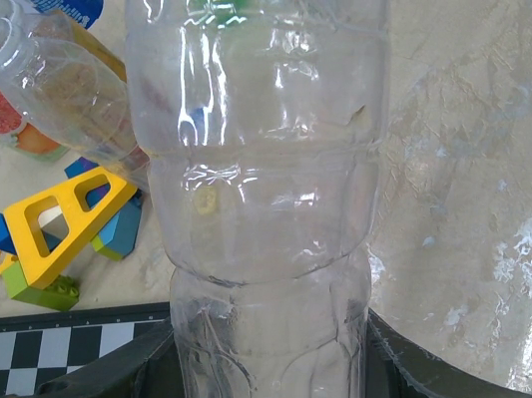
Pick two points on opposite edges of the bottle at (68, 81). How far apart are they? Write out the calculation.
Real size ≈ 5.9 cm
Endpoints: (40, 130), (87, 52)
Apparent size = √((87 - 40)² + (130 - 52)²) = 91 px
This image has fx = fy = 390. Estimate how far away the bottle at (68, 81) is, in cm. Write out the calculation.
Depth = focal length × real size / apparent size = 390 × 5.9 / 91 = 25.3 cm
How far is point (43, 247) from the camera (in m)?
0.36
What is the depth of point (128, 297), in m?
0.38
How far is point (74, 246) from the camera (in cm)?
35.0
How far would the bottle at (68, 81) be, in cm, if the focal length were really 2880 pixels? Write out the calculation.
Depth = focal length × real size / apparent size = 2880 × 5.9 / 91 = 186.7 cm
